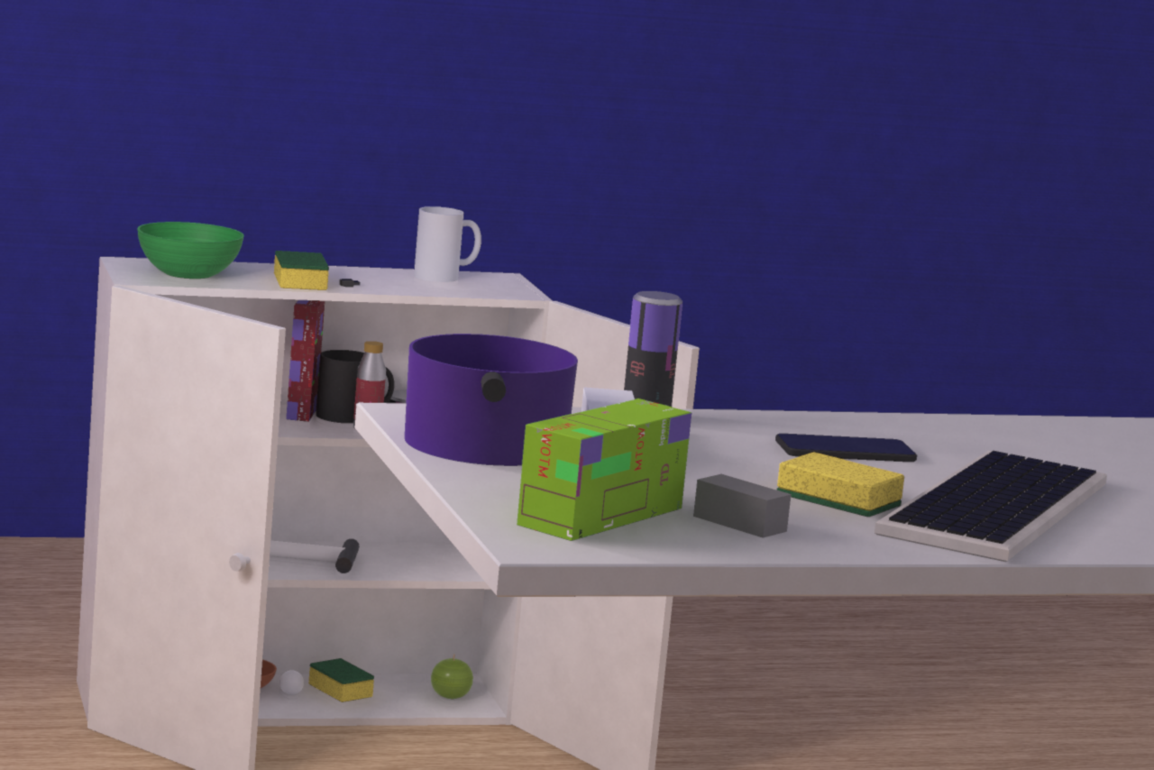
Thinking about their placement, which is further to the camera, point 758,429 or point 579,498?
point 758,429

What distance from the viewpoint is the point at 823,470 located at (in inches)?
105.51

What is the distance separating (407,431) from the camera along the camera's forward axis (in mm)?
2759

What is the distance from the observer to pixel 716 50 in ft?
17.710

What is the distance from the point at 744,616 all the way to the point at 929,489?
2509 mm

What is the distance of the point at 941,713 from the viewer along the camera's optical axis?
4.765 m

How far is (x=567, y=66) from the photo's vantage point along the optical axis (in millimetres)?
5327

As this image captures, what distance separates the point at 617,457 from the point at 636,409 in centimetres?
9.0

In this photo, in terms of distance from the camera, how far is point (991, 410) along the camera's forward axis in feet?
18.854

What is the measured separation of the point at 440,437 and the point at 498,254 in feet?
8.818

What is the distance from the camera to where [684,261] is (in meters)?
5.487

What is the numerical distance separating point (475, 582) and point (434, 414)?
1748 millimetres

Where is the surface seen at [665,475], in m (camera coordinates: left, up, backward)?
(-0.083, -0.085, -2.578)

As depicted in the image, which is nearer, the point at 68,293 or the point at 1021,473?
the point at 1021,473

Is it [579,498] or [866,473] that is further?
[866,473]

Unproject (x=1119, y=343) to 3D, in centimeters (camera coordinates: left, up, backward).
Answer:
(-114.0, 8.6, -578.8)

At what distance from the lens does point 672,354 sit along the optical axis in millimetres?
2930
